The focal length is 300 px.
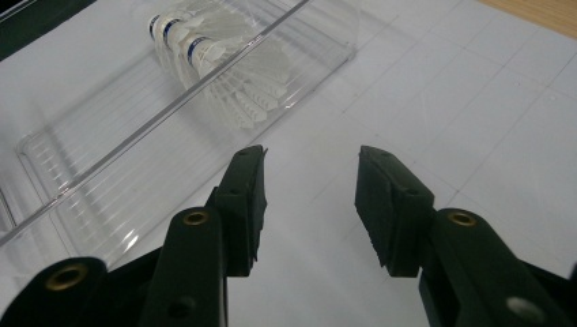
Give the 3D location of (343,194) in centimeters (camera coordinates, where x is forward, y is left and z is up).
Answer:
(18.7, -3.5, -2.0)

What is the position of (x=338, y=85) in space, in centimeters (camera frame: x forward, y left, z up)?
(22.6, -3.8, 6.0)

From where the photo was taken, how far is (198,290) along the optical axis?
5.2 centimetres

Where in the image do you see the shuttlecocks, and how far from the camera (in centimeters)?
(241, 85), 23.3 centimeters

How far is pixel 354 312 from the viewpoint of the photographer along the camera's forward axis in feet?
0.517

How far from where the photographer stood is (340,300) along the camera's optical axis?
16.1cm

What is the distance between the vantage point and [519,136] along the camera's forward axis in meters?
0.186

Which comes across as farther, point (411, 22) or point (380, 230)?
point (411, 22)

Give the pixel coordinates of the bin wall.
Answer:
[102, 169]

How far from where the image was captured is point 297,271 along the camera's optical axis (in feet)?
0.561

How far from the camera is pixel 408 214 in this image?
2.91 inches

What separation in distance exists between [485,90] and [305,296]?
18.3 cm

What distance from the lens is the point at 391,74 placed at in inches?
8.78

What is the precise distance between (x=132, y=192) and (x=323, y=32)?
198mm

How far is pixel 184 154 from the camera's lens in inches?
8.54

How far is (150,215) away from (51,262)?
0.074 metres

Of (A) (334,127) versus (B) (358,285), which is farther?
(A) (334,127)

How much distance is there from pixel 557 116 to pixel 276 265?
0.660ft

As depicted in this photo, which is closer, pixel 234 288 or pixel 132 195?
pixel 234 288
